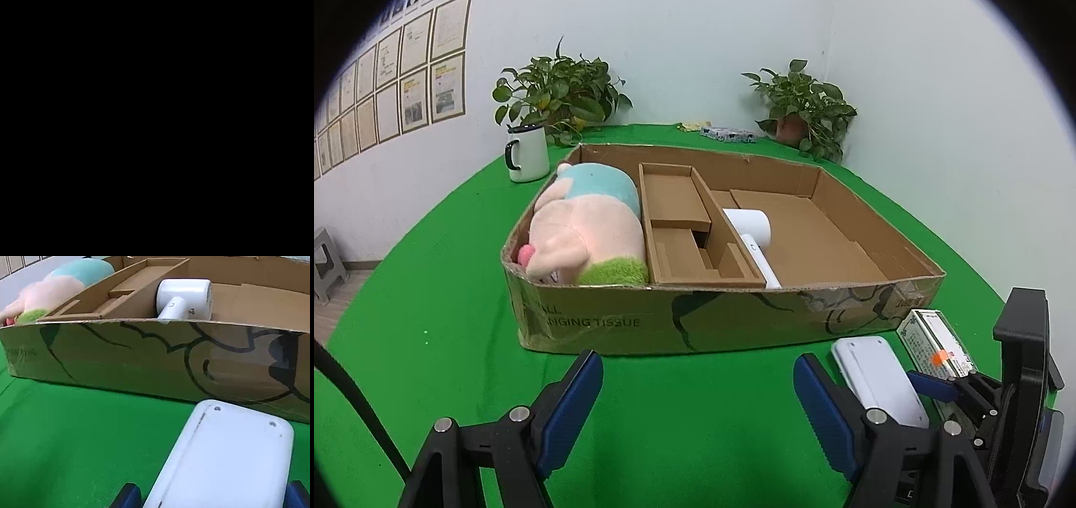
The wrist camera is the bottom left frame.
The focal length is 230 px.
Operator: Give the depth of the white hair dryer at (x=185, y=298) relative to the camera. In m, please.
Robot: Maybe 0.261m.
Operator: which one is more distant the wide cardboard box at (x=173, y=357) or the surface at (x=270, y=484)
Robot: The wide cardboard box at (x=173, y=357) is deeper.
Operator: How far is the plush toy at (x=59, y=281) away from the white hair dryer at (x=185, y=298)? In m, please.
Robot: They're about 0.158m apart.
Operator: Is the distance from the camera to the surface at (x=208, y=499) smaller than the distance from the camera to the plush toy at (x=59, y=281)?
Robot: yes
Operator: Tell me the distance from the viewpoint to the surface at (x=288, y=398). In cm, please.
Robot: It's 15.3cm away.
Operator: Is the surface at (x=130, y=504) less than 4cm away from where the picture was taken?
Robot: no
